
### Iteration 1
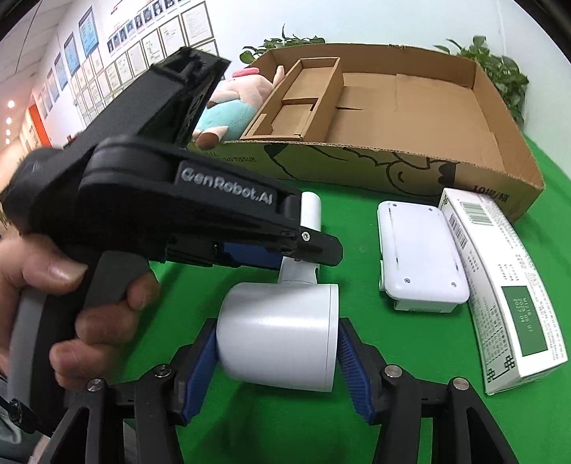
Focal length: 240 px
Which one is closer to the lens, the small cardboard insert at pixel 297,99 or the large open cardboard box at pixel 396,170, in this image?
The large open cardboard box, by the look of it.

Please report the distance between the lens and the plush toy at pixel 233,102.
I'd say 0.293 m.

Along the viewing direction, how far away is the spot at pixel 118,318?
About 0.088 m from the camera.


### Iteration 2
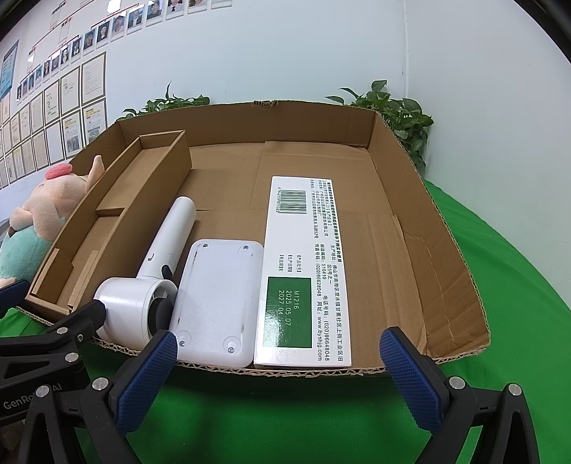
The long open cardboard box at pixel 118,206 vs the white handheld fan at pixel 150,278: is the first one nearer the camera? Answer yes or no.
No

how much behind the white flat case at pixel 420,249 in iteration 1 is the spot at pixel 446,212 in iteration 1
The spot at pixel 446,212 in iteration 1 is 0.032 m farther back.

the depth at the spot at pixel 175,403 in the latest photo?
Roughly 0.122 m.

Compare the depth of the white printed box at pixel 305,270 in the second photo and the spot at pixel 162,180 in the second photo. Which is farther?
That's the spot at pixel 162,180 in the second photo.

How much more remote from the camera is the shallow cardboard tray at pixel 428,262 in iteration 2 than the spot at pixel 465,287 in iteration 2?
0.054 m farther.

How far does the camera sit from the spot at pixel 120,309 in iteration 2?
Estimated at 0.124 m.

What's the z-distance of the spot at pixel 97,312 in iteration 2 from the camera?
0.113 m from the camera.

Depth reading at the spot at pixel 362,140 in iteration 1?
Roughly 0.310 m.

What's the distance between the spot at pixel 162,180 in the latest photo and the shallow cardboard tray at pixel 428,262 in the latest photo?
Around 0.277 m.

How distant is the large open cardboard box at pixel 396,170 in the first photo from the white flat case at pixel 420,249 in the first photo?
The distance is about 0.112 m.

